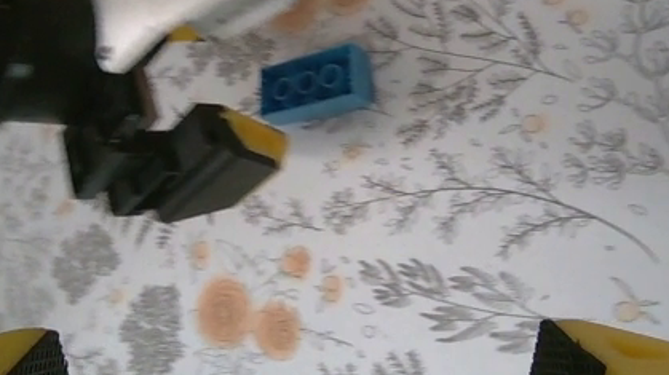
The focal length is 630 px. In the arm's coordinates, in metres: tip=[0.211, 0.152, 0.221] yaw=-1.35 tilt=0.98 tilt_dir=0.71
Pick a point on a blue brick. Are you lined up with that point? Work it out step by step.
Blue brick: pixel (321, 85)
Spot straight below the gripper: (595, 357)
Offset right in the picture: about -0.110 m
Offset up in the picture: about 0.145 m
Picture right, in the arm's axes = (cos(yaw), sin(yaw)) = (cos(-1.35), sin(-1.35)) = (0.219, -0.976)
Picture up, in the arm's axes = (-sin(yaw), cos(yaw)) = (0.976, 0.219)
Move = offset right * picture right + offset up * picture up = -0.110 * (0.219, -0.976) + 0.145 * (0.976, 0.219) = (0.117, 0.139) m
Target = tip + move = (0.211, 0.152) + (0.117, 0.139) = (0.328, 0.291) m
Length of the move = sqrt(0.117^2 + 0.139^2) = 0.182 m
Lined up (within 0.02 m)? 0.182 >= 0.02, so no
